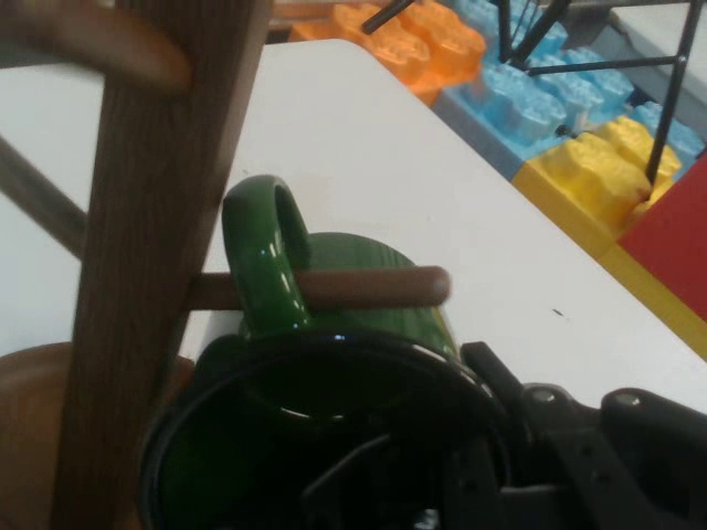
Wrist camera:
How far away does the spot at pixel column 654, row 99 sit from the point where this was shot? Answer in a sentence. From where the picture was taken, the spot at pixel column 654, row 99 is about 121.8 cm away.
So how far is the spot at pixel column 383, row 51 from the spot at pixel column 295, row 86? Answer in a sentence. Going straight from the spot at pixel column 383, row 51 to the spot at pixel column 295, row 86 covers 29.4 cm.
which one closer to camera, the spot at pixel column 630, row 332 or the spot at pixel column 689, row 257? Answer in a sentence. Weighing the spot at pixel column 630, row 332 against the spot at pixel column 689, row 257 for camera distance, the nearer is the spot at pixel column 630, row 332.
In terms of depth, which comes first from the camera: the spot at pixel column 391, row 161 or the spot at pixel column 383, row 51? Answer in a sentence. Between the spot at pixel column 383, row 51 and the spot at pixel column 391, row 161, the nearer to the camera turns out to be the spot at pixel column 391, row 161.
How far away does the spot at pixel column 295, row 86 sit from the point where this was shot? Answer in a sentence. In this image, the depth of the spot at pixel column 295, row 86 is roughly 55.9 cm.
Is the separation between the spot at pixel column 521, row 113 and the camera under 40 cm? No
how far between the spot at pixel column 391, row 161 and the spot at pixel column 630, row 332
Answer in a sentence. A straight line from the spot at pixel column 391, row 161 to the spot at pixel column 630, row 332 would be 23.2 cm long.
